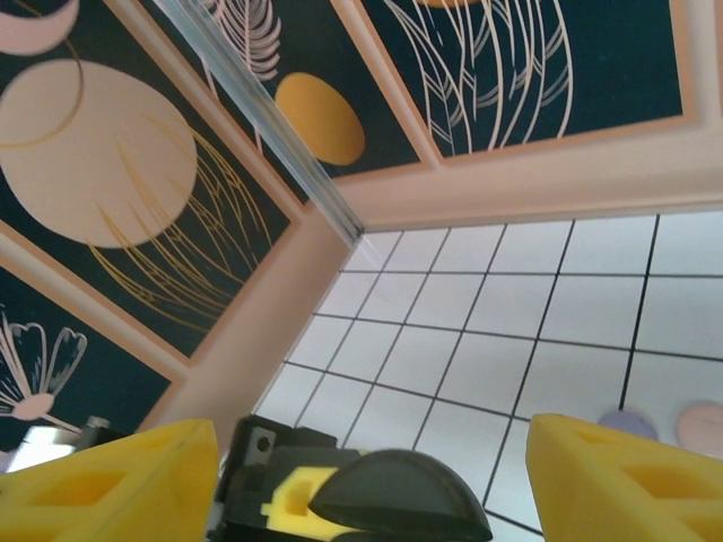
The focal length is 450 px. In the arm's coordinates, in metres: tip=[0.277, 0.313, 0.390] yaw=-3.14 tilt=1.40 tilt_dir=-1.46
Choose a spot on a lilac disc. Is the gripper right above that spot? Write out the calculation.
Lilac disc: at (628, 422)
Spot straight below the gripper: (421, 486)
Gap right in the image: about 0.062 m
Gap up in the image: about 0.181 m
Image right, in the arm's axes = (cos(yaw), sin(yaw)) = (cos(-3.14), sin(-3.14)) = (-1.000, -0.002)
Image up, in the arm's axes = (-sin(yaw), cos(yaw)) = (0.002, -1.000)
Move = gap right * image right + gap up * image up = 0.062 * (-1.000, -0.002) + 0.181 * (0.002, -1.000) = (-0.062, -0.181) m
New position = tip + move = (0.277, 0.313) + (-0.062, -0.181) = (0.215, 0.132) m
Distance to move = sqrt((-0.062)^2 + (-0.181)^2) = 0.191 m
Lined up (within 0.02 m)? 0.191 >= 0.02, so no
